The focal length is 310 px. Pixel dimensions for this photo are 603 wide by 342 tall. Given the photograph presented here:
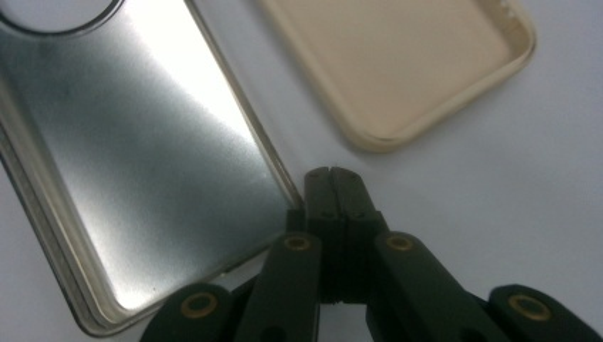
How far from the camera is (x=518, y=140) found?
113 mm

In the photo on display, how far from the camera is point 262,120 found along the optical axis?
10.0 centimetres

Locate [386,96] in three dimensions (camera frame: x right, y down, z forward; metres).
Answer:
(0.031, -0.027, 0.112)

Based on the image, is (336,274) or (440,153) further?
(440,153)

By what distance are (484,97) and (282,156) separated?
79 mm

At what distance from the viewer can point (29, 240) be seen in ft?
0.306

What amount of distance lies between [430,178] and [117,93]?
11.0 cm

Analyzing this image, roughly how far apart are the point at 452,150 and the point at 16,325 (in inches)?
5.90

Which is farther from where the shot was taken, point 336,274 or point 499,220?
point 499,220

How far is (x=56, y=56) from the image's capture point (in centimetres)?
10.1

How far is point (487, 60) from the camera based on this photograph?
4.50 inches

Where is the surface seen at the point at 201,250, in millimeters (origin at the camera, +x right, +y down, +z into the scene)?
(-30, 24, 94)

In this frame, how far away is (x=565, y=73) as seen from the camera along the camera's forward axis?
0.383 ft

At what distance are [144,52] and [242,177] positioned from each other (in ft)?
0.175

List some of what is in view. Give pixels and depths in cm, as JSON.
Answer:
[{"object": "beige case", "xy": [398, 64], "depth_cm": 11.4}]

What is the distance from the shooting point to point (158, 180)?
0.316ft

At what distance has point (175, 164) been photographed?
9.7 centimetres
